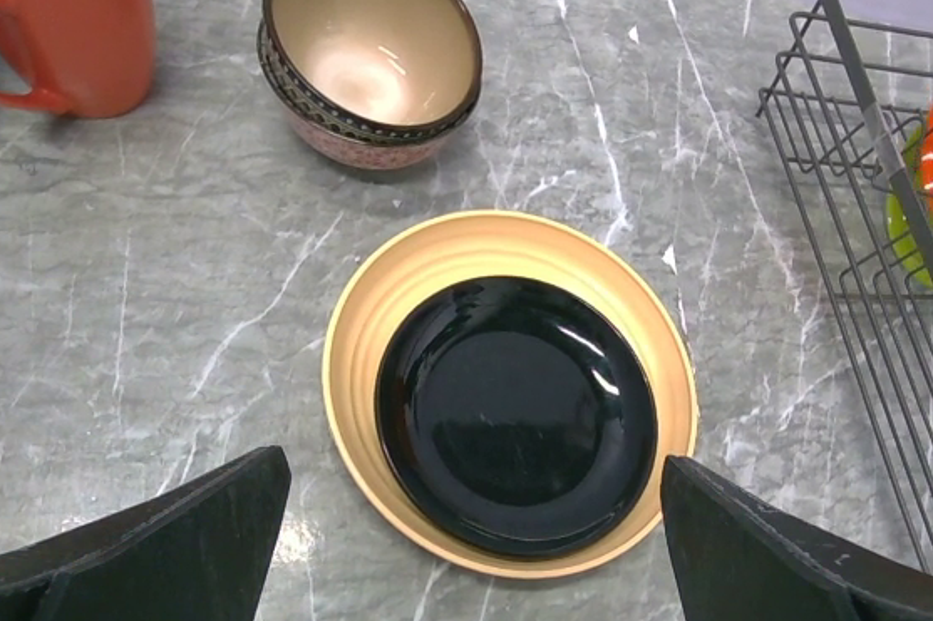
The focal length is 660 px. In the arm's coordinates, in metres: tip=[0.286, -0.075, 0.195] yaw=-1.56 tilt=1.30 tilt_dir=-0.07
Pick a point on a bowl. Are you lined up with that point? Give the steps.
Bowl: pixel (384, 57)
Spot straight below the gripper: (374, 572)
Error right in the picture ≈ -0.025 m
Error up in the picture ≈ 0.280 m
Picture right, in the arm's axes = (cos(yaw), sin(yaw)) = (cos(-1.56), sin(-1.56)) = (0.011, -1.000)
Picture up, in the arm's axes = (-sin(yaw), cos(yaw)) = (1.000, 0.011)
Move = error right × picture right + error up × picture up = -0.025 × (0.011, -1.000) + 0.280 × (1.000, 0.011) = (0.280, 0.028) m
Goal = tip + move = (0.286, -0.075) + (0.280, 0.028) = (0.566, -0.047) m
Length of the move = √(0.280² + 0.028²) = 0.281 m
Lined up (within 0.02 m)? 0.281 ≥ 0.02, so no
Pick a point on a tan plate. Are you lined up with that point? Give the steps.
Tan plate: pixel (461, 246)
Spot straight below the gripper: (374, 572)
Error right in the picture ≈ 0.030 m
Error up in the picture ≈ 0.175 m
Picture right, in the arm's axes = (cos(yaw), sin(yaw)) = (cos(-1.56), sin(-1.56)) = (0.011, -1.000)
Picture up, in the arm's axes = (-sin(yaw), cos(yaw)) = (1.000, 0.011)
Move = error right × picture right + error up × picture up = 0.030 × (0.011, -1.000) + 0.175 × (1.000, 0.011) = (0.175, -0.028) m
Goal = tip + move = (0.286, -0.075) + (0.175, -0.028) = (0.461, -0.103) m
Length of the move = √(0.175² + (-0.028)²) = 0.177 m
Lined up (within 0.02 m)? 0.177 ≥ 0.02, so no
